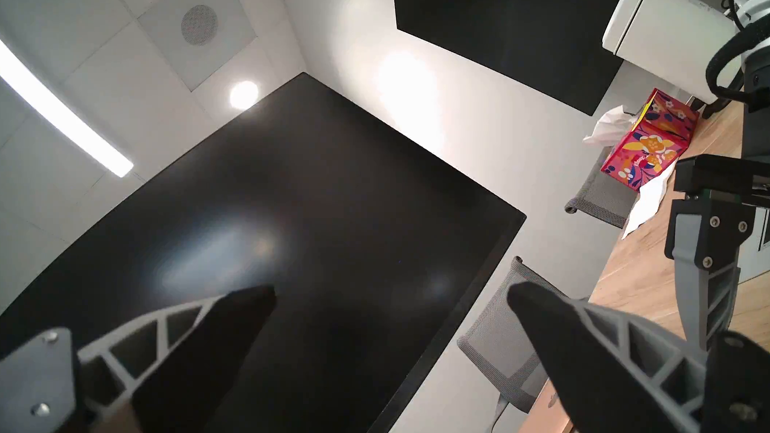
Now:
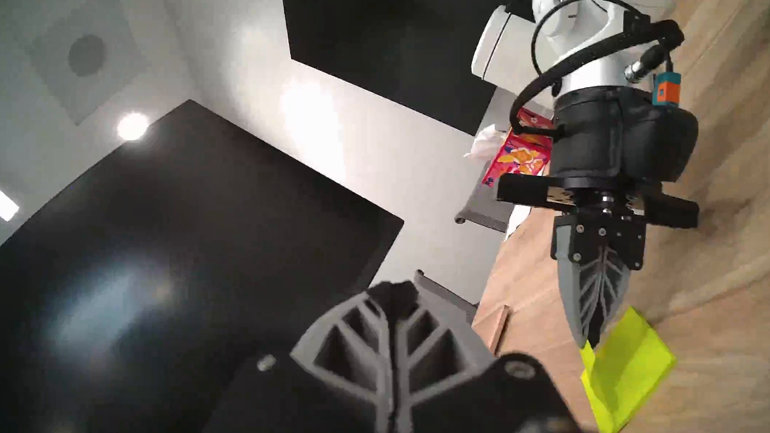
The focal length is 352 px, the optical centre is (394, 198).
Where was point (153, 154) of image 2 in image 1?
[268, 123]
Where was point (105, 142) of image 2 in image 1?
[219, 109]
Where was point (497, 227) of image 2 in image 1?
[613, 222]
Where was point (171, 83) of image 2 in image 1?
[280, 53]
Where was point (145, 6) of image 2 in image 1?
out of view
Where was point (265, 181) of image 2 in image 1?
[377, 158]
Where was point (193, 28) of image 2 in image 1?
out of view
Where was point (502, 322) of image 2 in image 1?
hidden
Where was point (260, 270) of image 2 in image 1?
[369, 253]
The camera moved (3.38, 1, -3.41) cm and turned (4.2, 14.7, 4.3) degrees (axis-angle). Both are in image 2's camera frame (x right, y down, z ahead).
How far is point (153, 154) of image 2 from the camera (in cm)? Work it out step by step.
Match in image 1: (268, 123)
Lens distortion: too large to triangulate
Depth ≈ 41.6 cm
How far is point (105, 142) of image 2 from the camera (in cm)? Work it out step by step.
Match in image 1: (219, 109)
Lens distortion: too large to triangulate
Depth ≈ 200.0 cm
